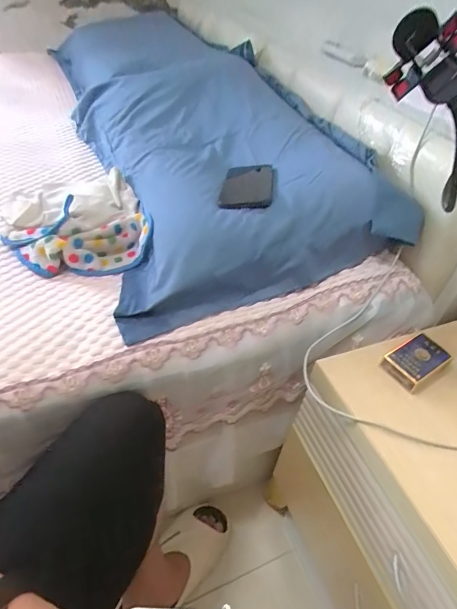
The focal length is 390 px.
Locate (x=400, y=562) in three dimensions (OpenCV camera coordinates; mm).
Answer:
(200, 301, 447)

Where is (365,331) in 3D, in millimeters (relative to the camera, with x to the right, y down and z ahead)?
(203, 40, 571)

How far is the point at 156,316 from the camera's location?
522mm

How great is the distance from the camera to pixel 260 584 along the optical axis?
74.6 cm

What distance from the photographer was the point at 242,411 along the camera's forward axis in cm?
60.2

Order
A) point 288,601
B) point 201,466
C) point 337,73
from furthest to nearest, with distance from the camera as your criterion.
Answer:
point 337,73, point 288,601, point 201,466

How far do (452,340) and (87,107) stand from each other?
81.3 cm

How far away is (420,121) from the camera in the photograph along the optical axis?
0.563 metres

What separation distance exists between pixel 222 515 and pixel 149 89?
857 mm

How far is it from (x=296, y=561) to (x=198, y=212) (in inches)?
26.98

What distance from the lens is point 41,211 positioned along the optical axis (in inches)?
24.56

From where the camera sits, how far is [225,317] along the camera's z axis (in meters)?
0.544

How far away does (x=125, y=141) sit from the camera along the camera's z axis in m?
0.750

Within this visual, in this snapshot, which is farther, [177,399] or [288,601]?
[288,601]

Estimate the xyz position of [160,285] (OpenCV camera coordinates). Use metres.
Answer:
(-0.093, -0.025, 0.538)

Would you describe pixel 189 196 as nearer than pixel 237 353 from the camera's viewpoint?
No

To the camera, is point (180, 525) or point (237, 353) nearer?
point (237, 353)

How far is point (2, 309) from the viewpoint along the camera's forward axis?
1.735 feet

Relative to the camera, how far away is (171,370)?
0.512 meters

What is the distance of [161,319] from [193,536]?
0.462m

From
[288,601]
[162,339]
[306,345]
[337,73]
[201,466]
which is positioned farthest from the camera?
[337,73]

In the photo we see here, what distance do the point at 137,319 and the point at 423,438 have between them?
38.4cm

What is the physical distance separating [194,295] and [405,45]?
0.354 metres
